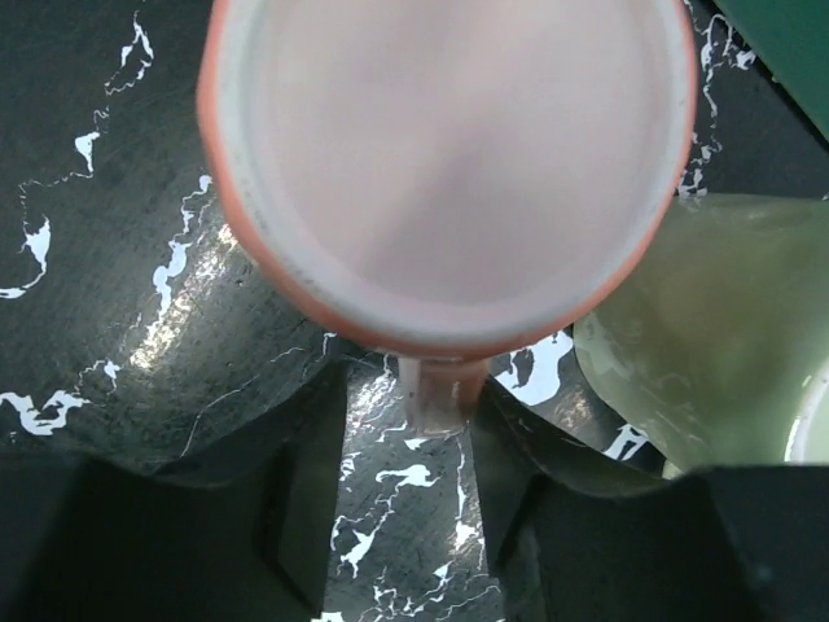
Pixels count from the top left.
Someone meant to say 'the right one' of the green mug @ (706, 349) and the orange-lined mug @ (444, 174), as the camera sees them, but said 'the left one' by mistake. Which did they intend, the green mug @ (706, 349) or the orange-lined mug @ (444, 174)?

the green mug

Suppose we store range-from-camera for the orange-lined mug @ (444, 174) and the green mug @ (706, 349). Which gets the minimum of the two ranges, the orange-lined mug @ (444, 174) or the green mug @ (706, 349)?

the orange-lined mug

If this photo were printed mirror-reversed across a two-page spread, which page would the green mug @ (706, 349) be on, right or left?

left

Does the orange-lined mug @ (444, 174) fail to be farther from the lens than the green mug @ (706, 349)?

yes

